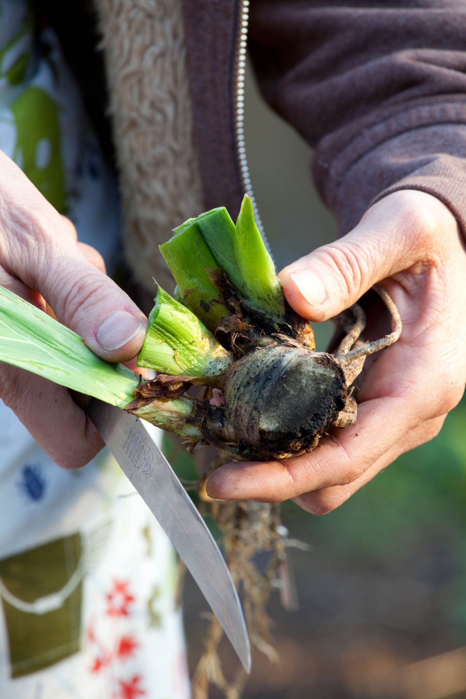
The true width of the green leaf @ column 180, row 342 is 2.4 cm.
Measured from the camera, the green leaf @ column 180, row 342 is 26.7 cm away.
